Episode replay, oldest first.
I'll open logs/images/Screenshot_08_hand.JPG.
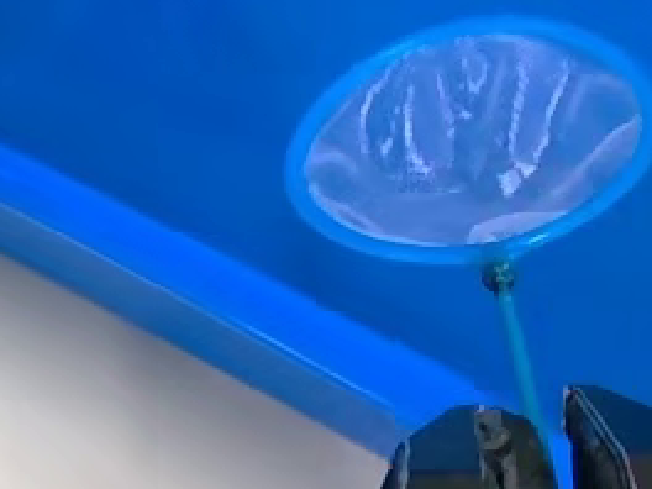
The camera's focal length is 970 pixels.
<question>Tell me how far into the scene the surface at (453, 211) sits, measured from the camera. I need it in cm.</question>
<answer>19.7</answer>
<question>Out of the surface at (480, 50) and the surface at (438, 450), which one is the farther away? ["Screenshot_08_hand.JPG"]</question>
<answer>surface at (480, 50)</answer>
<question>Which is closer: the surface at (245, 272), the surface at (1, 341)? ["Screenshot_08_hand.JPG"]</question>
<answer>surface at (245, 272)</answer>
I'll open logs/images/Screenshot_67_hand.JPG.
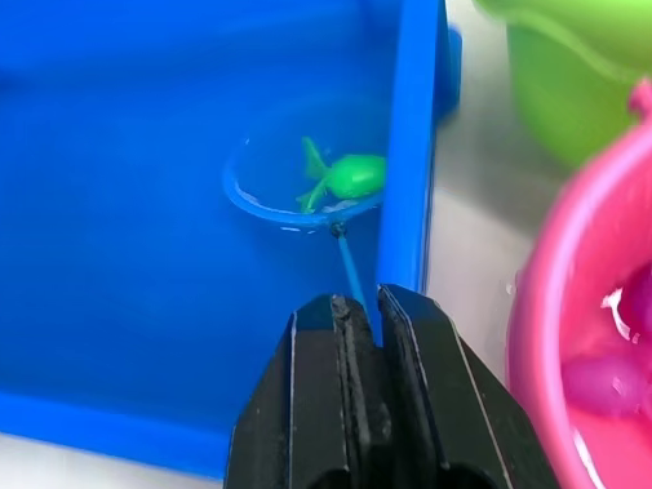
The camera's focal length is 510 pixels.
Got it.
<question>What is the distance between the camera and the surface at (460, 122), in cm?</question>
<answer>21.1</answer>
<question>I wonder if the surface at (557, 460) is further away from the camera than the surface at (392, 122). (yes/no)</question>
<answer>no</answer>
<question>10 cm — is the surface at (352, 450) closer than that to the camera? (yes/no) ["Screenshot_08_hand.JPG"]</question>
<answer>no</answer>
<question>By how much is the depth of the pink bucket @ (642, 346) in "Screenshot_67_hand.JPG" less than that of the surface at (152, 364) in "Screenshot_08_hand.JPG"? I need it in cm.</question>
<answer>9.4</answer>
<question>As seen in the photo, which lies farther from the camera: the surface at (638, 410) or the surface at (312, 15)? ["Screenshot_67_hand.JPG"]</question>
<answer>surface at (312, 15)</answer>
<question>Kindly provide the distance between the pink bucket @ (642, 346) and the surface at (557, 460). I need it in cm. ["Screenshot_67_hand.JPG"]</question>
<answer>9.1</answer>
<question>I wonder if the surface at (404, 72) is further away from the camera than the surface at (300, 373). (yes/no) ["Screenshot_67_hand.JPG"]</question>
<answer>yes</answer>
